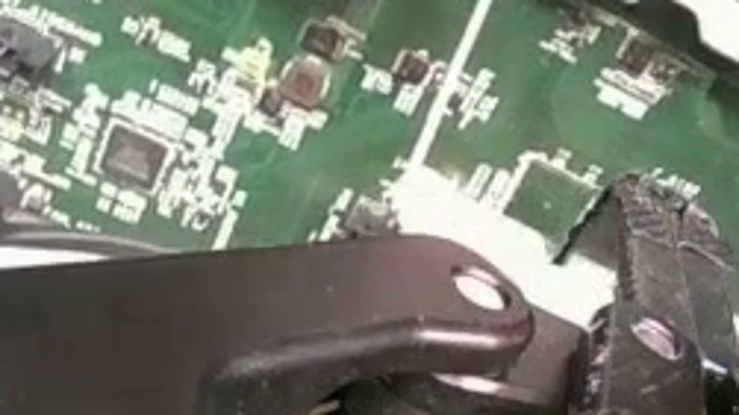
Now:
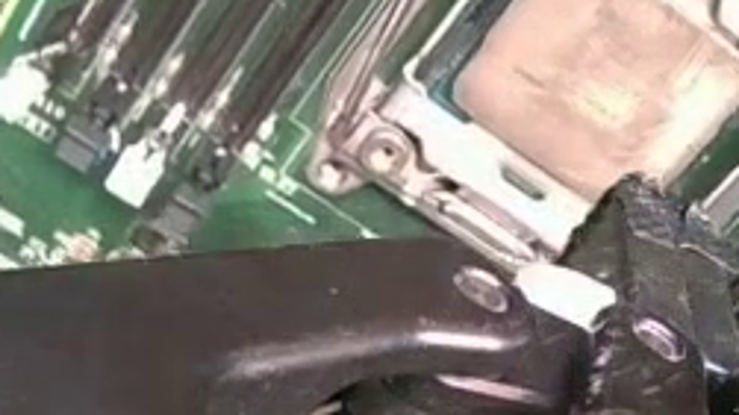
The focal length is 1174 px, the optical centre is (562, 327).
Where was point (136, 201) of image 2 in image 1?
out of view
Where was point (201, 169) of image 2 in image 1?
out of view
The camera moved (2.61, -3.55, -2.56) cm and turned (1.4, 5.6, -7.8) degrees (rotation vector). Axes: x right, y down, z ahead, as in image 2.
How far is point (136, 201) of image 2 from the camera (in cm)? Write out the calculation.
Same point in image 1: out of view, so can't triangulate
Estimated depth ≈ 20.7 cm
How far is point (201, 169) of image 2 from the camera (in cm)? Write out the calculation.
Same point in image 1: out of view, so can't triangulate
Estimated depth ≈ 21.0 cm
